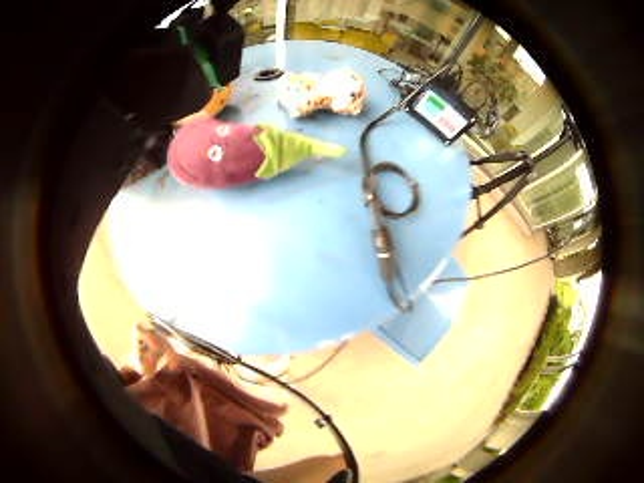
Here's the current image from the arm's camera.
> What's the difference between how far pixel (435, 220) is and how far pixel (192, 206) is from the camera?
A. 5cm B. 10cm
A. 5cm
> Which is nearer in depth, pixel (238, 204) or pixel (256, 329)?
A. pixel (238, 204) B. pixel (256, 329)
B. pixel (256, 329)
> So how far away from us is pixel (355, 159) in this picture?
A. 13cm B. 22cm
B. 22cm
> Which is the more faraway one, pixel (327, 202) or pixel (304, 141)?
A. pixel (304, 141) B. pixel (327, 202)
B. pixel (327, 202)
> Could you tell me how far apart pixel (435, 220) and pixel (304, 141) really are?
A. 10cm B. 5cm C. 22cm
C. 22cm
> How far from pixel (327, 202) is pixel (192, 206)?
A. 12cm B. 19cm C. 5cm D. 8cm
B. 19cm
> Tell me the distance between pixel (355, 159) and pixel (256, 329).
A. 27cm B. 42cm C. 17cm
A. 27cm
